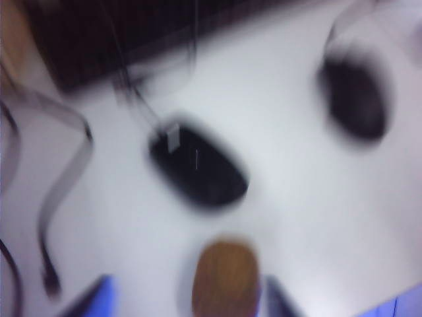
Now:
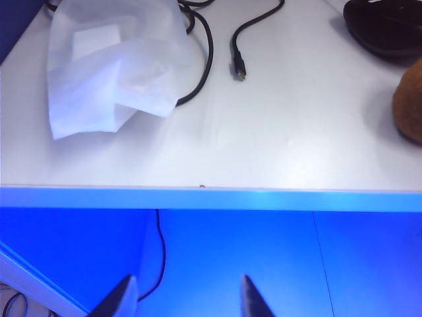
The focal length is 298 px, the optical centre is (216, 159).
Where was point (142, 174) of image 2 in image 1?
out of view
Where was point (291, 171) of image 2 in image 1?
out of view
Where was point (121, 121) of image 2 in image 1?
out of view
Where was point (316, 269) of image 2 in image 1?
hidden
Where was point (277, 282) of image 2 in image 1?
hidden
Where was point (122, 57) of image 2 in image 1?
out of view
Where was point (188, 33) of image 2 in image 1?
out of view
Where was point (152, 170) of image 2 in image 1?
out of view
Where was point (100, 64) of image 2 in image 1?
out of view
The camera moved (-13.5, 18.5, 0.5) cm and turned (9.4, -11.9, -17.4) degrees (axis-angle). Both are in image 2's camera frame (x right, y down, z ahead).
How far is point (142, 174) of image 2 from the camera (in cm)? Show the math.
In image 1: out of view, so can't triangulate
Depth ≈ 19.5 cm
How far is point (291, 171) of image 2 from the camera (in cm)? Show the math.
In image 1: out of view, so can't triangulate
Depth ≈ 20.1 cm
